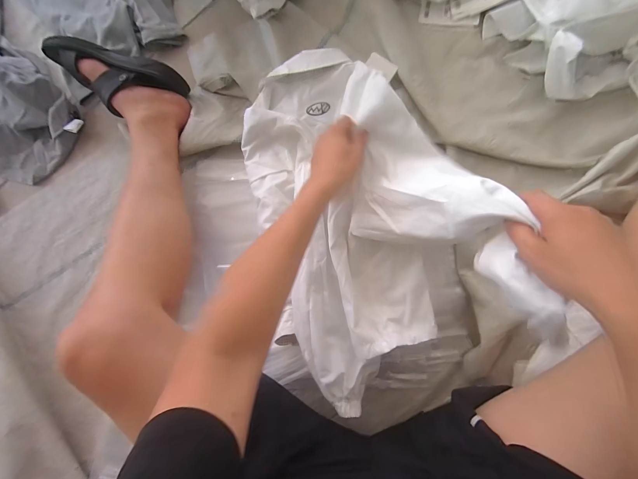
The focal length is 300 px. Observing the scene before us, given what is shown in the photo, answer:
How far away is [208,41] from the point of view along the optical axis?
0.66 metres

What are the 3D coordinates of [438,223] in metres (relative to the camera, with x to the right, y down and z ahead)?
(0.163, -0.022, 0.402)

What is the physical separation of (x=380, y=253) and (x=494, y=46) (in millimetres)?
492

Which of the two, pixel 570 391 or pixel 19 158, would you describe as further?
pixel 19 158

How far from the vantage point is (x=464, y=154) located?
1.931ft

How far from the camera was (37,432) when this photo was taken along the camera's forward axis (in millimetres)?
550

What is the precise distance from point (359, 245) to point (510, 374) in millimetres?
354

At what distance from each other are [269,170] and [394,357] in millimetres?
429

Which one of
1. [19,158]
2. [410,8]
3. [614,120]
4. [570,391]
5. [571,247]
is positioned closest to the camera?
[571,247]

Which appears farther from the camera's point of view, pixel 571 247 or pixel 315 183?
pixel 315 183

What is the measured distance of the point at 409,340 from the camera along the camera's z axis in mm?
467

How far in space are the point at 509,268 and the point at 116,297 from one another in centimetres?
50.6

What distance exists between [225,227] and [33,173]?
0.49m

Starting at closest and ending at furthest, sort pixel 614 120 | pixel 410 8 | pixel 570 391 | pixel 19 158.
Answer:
pixel 570 391 < pixel 614 120 < pixel 410 8 < pixel 19 158

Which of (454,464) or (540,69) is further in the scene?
(540,69)

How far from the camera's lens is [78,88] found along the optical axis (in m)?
0.69

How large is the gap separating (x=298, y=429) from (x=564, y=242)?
1.364ft

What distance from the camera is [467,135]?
58.2cm

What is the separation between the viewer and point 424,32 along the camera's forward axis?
617mm

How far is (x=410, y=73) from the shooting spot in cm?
59.7

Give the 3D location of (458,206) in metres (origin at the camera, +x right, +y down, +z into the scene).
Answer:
(0.181, -0.043, 0.383)

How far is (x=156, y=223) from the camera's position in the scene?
50.6 cm

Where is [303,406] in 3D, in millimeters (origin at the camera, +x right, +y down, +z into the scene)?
(-24, 265, 469)
